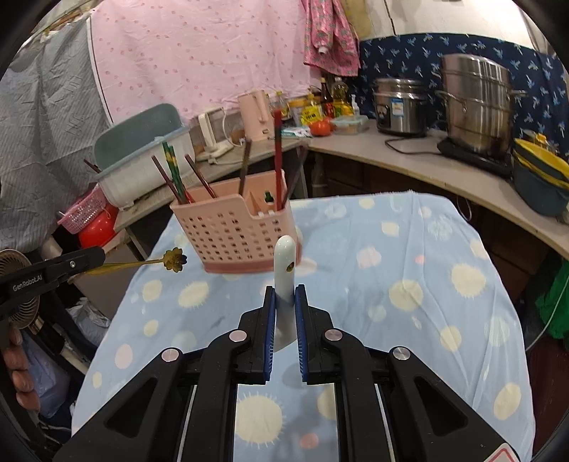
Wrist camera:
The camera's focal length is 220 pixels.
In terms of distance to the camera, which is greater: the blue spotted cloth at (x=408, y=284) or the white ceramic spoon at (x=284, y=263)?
blue spotted cloth
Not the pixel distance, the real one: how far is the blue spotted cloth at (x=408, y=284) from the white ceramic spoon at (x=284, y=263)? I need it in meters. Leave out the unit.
0.249
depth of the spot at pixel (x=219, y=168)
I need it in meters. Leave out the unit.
0.733
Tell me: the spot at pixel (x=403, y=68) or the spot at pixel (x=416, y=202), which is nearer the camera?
spot at pixel (x=416, y=202)
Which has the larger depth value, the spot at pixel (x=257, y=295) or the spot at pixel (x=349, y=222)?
spot at pixel (x=349, y=222)
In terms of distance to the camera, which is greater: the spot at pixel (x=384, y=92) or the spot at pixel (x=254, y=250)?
spot at pixel (x=384, y=92)
